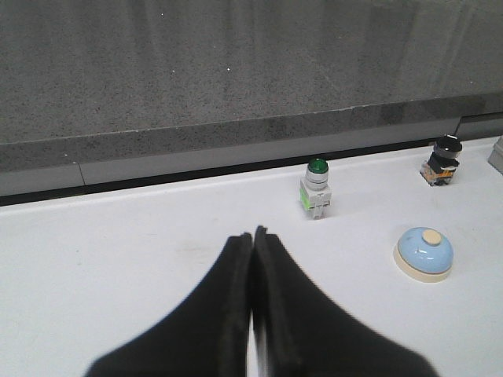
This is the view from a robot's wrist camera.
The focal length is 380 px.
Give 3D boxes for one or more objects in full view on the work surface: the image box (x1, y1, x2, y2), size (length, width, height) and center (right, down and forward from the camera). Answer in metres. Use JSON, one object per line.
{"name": "light blue round button", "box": [398, 227, 453, 273], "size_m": [0.055, 0.038, 0.043], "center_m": [0.193, 0.075, 0.440]}

